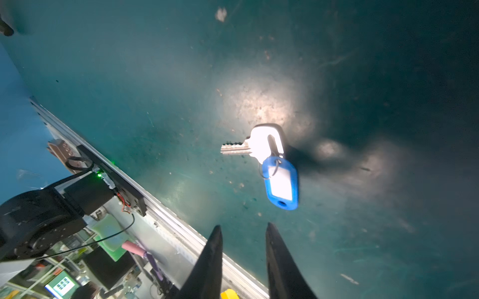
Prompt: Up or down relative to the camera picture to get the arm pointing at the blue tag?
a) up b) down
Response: a

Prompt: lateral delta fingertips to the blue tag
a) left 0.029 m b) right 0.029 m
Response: b

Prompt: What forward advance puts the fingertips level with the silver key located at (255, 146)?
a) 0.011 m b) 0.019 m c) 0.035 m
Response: c

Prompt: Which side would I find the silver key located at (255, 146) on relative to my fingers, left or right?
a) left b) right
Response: b

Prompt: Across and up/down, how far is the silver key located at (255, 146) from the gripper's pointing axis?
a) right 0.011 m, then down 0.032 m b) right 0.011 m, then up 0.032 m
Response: b

